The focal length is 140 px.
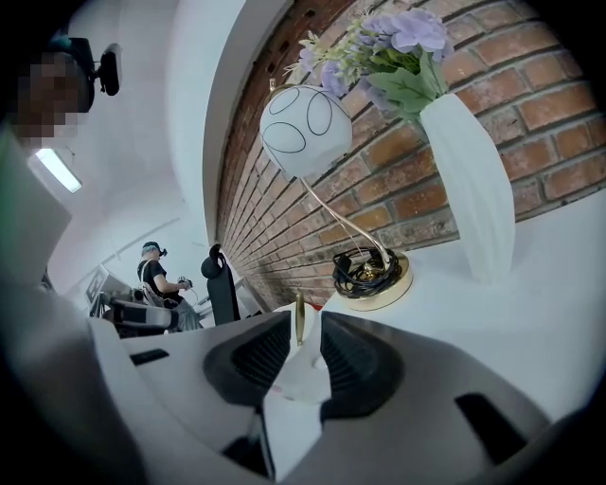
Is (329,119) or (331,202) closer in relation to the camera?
(329,119)

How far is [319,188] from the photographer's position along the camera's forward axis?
38.1 cm

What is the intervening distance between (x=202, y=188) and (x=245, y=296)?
163.4 centimetres

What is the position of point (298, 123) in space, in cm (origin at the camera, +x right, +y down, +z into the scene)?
(-0.6, -13.0, 12.9)

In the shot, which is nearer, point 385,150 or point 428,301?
point 428,301

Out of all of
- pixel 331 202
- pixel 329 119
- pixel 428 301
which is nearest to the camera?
pixel 329 119

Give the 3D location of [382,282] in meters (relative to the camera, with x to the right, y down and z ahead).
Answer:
(0.121, 0.062, 0.203)

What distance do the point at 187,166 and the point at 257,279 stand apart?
3.953ft

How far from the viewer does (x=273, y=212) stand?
0.601 metres

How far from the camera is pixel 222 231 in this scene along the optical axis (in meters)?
1.472

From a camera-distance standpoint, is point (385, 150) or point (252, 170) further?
point (252, 170)

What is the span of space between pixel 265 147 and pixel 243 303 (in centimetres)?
220.0

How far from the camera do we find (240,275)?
200.9 cm

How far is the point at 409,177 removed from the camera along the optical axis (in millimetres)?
223

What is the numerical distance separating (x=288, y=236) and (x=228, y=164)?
0.540m

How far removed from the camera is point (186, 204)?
2017mm

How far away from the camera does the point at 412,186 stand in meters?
0.227

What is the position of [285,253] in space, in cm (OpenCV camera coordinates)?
(-9.4, 5.2, 69.6)

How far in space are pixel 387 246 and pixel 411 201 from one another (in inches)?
4.86

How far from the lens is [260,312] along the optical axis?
6.334ft

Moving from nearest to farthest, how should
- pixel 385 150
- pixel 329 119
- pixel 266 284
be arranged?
pixel 329 119, pixel 385 150, pixel 266 284

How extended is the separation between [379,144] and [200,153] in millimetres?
732

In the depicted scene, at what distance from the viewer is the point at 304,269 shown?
64.6 centimetres
